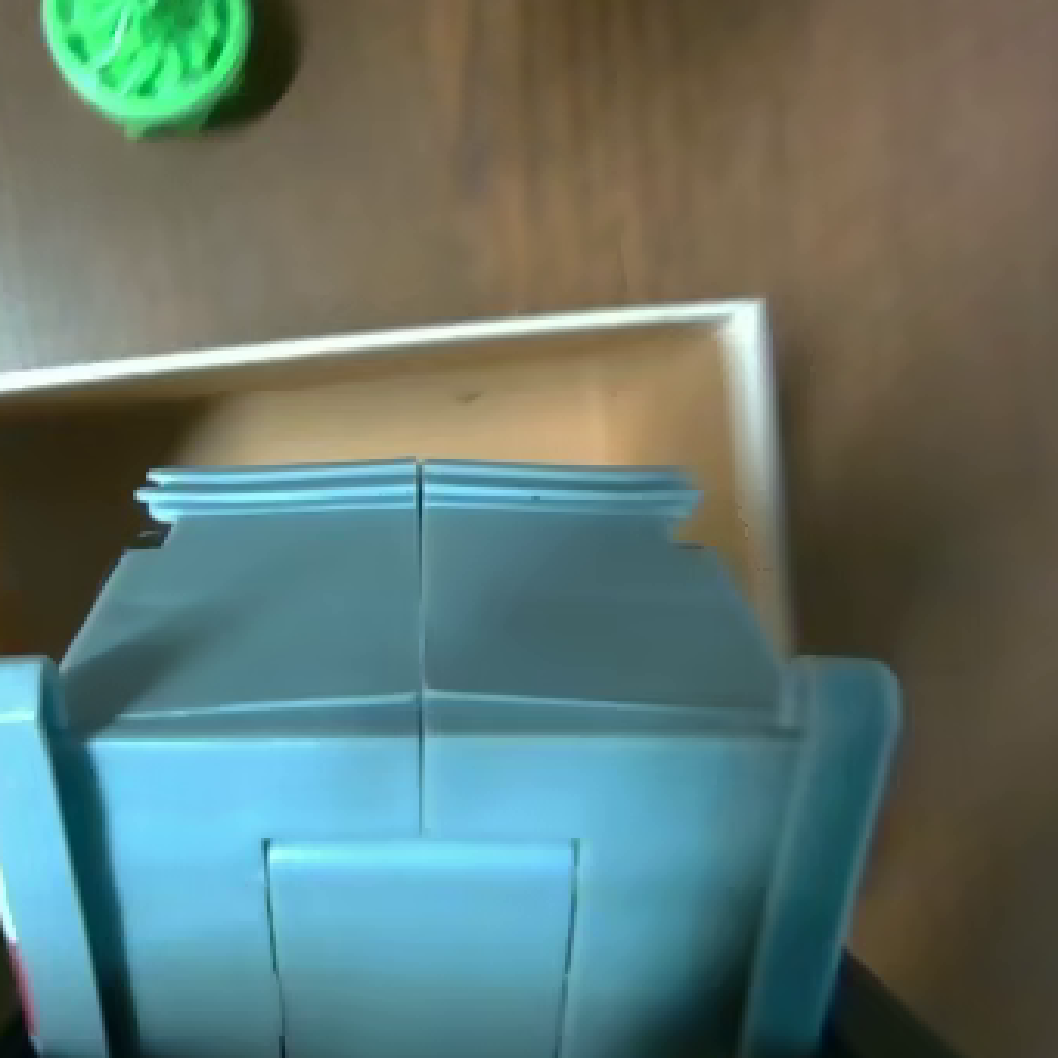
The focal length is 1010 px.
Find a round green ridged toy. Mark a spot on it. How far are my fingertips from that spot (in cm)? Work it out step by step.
Where the fingertips would meet: pixel (407, 918), depth ≈ 9.5 cm
Round green ridged toy: pixel (147, 44), depth ≈ 25.5 cm
Ahead = object depth − fingertip depth = 25.5 − 9.5 = 16.0 cm
Right of the fingertips ≈ -6.7 cm
Down from the fingertips ≈ -16.3 cm
Distance = √(ahead² + right² + down²) = √(16.0² + (-6.7)² + (-16.3)²) = 23.8 cm
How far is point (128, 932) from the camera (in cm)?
6.9
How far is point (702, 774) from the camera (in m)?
0.06
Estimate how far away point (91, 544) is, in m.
0.29
